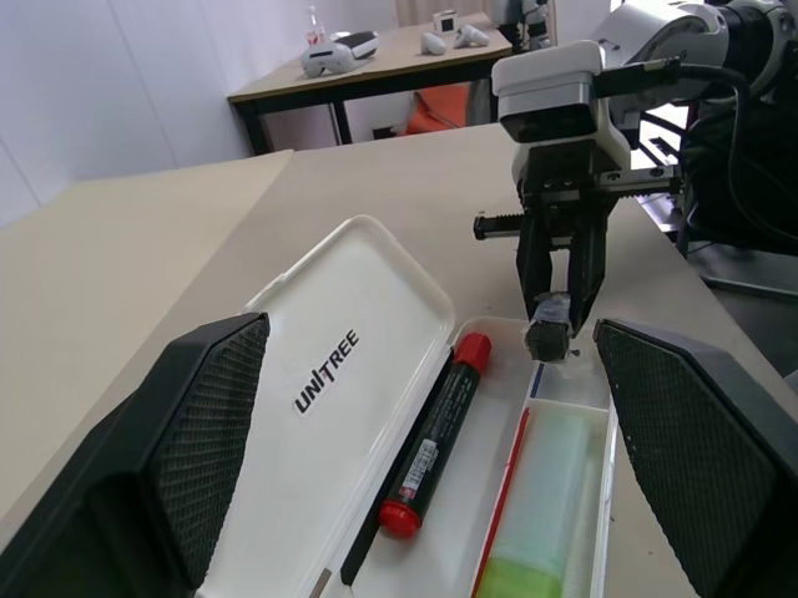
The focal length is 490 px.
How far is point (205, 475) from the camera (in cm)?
7.1
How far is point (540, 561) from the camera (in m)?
0.183
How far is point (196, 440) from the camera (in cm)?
6.8
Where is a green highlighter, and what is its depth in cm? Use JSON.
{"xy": [525, 567], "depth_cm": 18.3}
